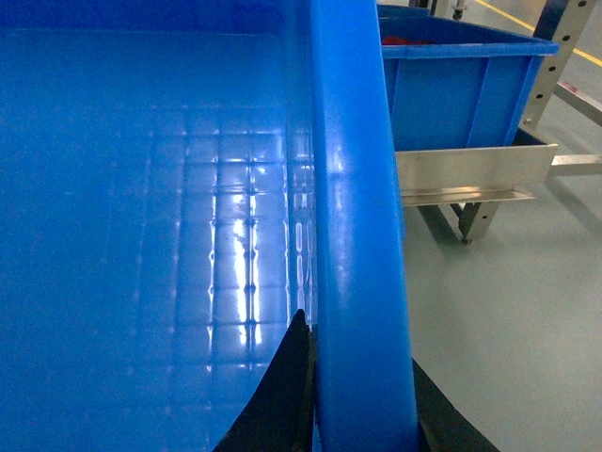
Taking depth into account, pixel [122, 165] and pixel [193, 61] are 88 mm apart.
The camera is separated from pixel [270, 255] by 231 mm.
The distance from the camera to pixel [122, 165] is 236 mm.
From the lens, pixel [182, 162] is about 242 mm away.
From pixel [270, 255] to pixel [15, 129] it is 186 mm.
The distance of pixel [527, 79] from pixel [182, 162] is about 569 mm.
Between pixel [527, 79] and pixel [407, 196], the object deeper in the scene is pixel [407, 196].
